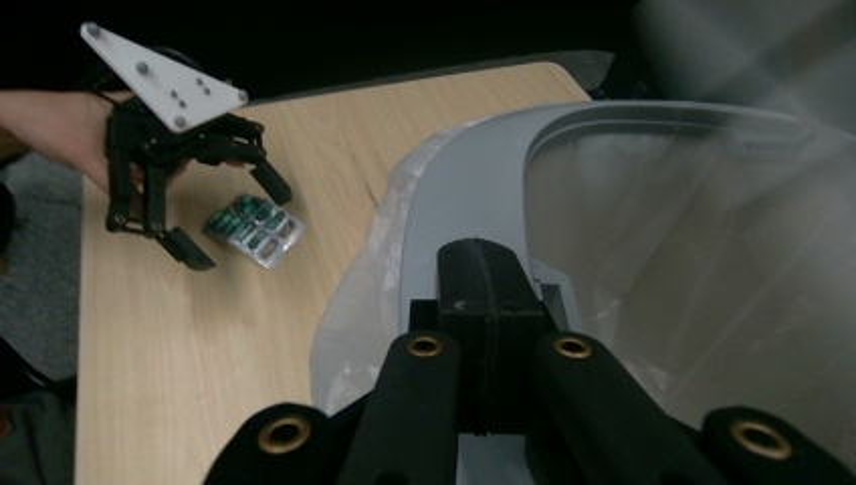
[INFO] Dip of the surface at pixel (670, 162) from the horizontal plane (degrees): 70
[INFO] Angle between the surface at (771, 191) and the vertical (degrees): 23
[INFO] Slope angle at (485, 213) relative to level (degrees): 11
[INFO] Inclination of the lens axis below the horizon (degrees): 54
